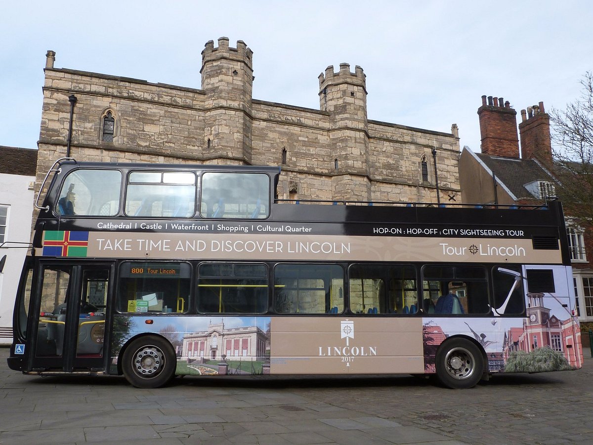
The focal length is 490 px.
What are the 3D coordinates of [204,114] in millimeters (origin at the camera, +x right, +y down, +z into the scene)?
(-4239, -4943, 22688)

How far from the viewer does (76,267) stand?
8.92m

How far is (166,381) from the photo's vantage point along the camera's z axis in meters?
8.73

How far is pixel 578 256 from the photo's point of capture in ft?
81.7

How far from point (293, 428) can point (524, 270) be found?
610 cm

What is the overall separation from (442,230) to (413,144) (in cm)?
1858

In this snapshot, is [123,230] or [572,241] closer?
[123,230]

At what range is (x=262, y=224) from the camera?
9.23 meters

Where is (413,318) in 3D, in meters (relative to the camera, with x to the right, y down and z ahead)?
(2.18, 1.77, 9.15)

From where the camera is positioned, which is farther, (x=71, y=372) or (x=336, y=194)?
(x=336, y=194)

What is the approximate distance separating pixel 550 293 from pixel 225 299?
6.18 meters

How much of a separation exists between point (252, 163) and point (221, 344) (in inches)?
618

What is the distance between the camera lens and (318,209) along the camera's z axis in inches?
371

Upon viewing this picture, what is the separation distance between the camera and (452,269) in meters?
9.39

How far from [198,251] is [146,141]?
1404 cm

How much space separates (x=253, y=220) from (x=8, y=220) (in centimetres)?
1591

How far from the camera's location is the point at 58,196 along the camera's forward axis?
29.7ft

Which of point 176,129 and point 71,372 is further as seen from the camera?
point 176,129

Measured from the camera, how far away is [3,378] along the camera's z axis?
988cm

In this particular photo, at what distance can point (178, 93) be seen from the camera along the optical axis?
73.7 feet

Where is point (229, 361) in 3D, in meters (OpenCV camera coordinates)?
(-1.20, 2.46, 8.75)
